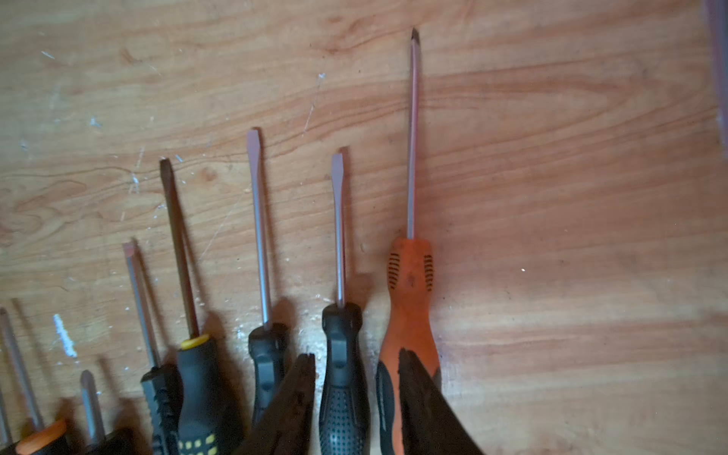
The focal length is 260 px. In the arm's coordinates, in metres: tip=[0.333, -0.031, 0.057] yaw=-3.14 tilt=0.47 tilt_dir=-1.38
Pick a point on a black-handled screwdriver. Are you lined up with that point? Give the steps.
Black-handled screwdriver: at (340, 334)
Where the gripper would land: (366, 322)
Gap right in the image ~ -0.011 m
Gap up in the image ~ 0.001 m
Image right, in the arm's axes = (cos(yaw), sin(yaw)) = (cos(-3.14), sin(-3.14)) = (-1.000, -0.002)
Image up, in the arm's axes = (-sin(yaw), cos(yaw)) = (0.002, -1.000)
Move = gap right * image right + gap up * image up = -0.011 * (-1.000, -0.002) + 0.001 * (0.002, -1.000) = (0.011, -0.001) m
Goal = tip + move = (0.333, -0.031) + (0.011, -0.001) = (0.344, -0.032) m
Length of the move = sqrt(0.011**2 + (-0.001)**2) = 0.011 m
Lined up (within 0.02 m)? 0.011 < 0.02, so yes
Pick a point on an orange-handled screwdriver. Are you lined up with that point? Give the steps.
Orange-handled screwdriver: at (411, 300)
Where the gripper would land: (366, 322)
Gap right in the image ~ 0.022 m
Gap up in the image ~ 0.018 m
Image right, in the arm's axes = (cos(yaw), sin(yaw)) = (cos(-3.14), sin(-3.14)) = (-1.000, -0.002)
Image up, in the arm's axes = (-sin(yaw), cos(yaw)) = (0.002, -1.000)
Move = gap right * image right + gap up * image up = 0.022 * (-1.000, -0.002) + 0.018 * (0.002, -1.000) = (-0.022, -0.018) m
Goal = tip + move = (0.333, -0.031) + (-0.022, -0.018) = (0.311, -0.049) m
Length of the move = sqrt((-0.022)**2 + (-0.018)**2) = 0.028 m
Lined up (within 0.02 m)? 0.028 >= 0.02, so no
